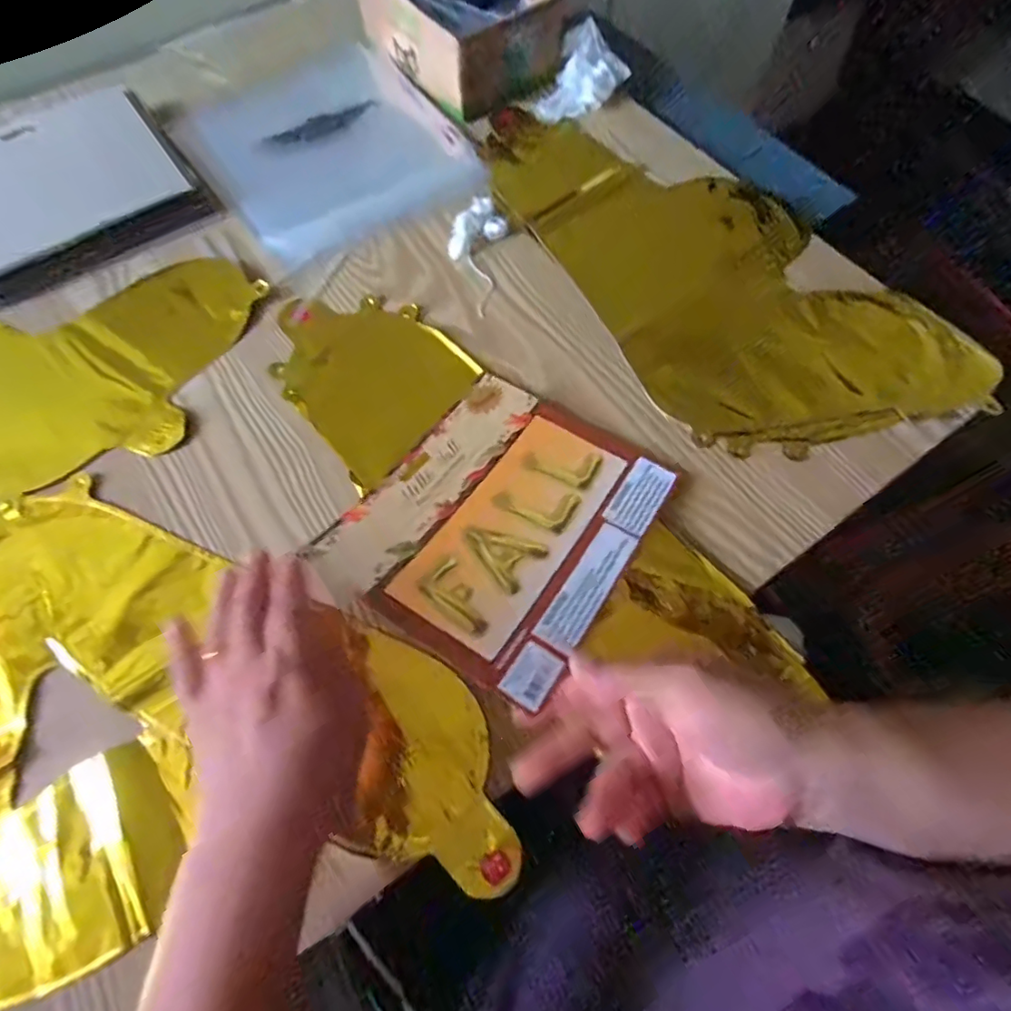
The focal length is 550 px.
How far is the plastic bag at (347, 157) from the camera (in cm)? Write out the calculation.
Edges: (228, 205), (440, 112)
Physical span ~ 22.4 cm
Span in the image = sqrt((440 - 228)**2 + (205 - 112)**2) = 232 px
Depth = focal length * physical span / span in the image = 550 * 22.4 / 232 = 53.1 cm
